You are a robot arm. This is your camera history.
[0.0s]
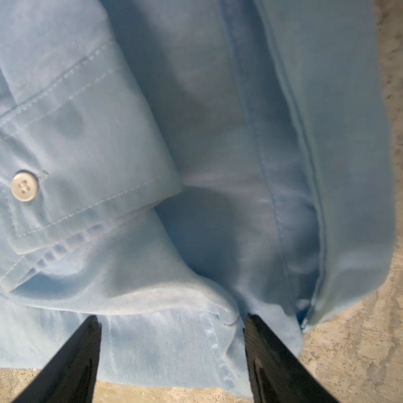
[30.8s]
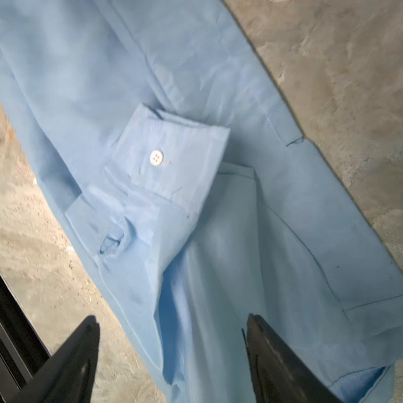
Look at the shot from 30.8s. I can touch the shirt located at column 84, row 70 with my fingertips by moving 8 cm left, 9 cm up and 19 cm forward.
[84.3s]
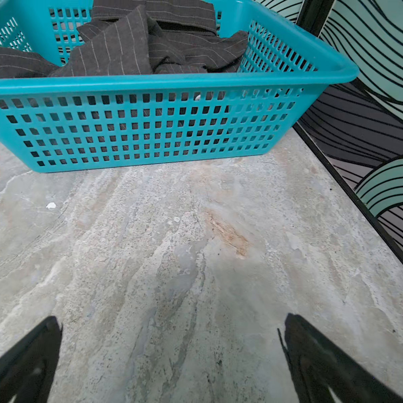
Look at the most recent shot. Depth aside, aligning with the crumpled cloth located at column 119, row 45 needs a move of 5 cm left and 11 cm up.
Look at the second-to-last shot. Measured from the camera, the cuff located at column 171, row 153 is 17 cm away.
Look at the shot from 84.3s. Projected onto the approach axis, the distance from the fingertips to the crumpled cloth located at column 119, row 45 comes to 20 cm.
